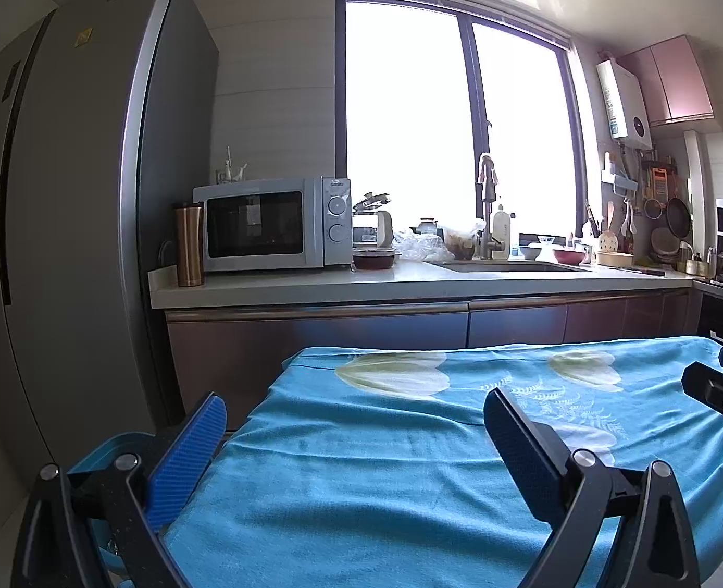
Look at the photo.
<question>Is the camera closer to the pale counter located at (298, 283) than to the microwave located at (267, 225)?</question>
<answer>yes</answer>
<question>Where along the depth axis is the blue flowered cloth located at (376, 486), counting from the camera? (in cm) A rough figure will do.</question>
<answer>22 centimeters</answer>
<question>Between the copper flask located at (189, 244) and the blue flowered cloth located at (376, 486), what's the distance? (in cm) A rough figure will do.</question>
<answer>66 centimeters</answer>
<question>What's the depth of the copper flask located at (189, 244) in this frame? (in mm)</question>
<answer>658 millimeters</answer>
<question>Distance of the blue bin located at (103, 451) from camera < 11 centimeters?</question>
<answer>no</answer>
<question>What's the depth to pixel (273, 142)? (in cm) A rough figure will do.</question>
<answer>111 centimeters</answer>
